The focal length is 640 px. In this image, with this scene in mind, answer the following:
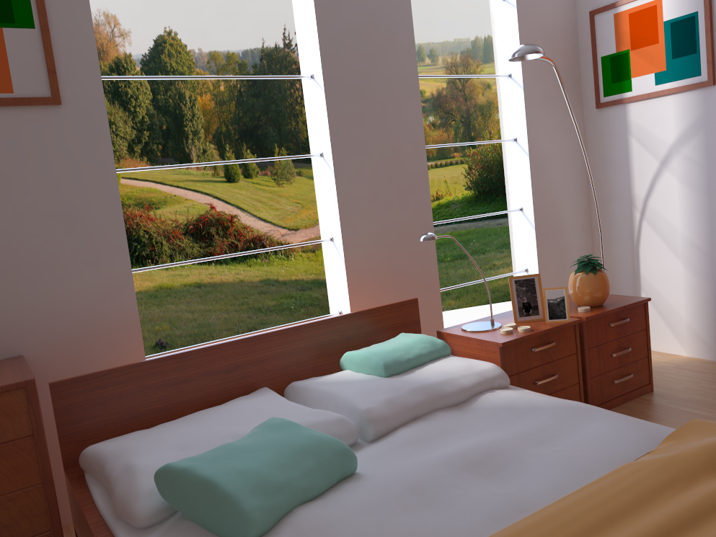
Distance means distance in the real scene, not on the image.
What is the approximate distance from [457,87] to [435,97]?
206 millimetres

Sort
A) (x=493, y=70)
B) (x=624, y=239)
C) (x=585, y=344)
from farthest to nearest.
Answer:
(x=493, y=70) > (x=624, y=239) > (x=585, y=344)

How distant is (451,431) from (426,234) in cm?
81

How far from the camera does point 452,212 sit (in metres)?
5.26

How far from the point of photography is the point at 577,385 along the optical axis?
8.49ft

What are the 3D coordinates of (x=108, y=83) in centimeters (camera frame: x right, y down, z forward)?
(-164, -122, 421)

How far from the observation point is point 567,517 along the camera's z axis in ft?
4.17

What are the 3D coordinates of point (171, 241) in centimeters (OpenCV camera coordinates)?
(-130, -19, 448)

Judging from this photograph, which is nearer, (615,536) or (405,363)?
(615,536)

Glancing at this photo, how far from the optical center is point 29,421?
5.89 ft

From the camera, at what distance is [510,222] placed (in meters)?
3.55

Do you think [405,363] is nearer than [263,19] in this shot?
Yes

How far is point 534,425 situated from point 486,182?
12.0 ft

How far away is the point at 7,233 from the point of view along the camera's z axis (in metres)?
2.11

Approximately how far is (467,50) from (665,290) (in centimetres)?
270

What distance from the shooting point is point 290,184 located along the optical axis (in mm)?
4850

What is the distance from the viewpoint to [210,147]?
4.58m

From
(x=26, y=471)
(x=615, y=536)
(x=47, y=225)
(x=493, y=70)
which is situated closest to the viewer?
(x=615, y=536)

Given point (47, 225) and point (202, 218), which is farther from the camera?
point (202, 218)

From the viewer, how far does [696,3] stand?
296 centimetres

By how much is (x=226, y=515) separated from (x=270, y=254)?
3.52 metres

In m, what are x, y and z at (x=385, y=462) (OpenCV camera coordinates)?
(0.07, 0.52, 1.71)

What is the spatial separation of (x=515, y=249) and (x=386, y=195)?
102 cm
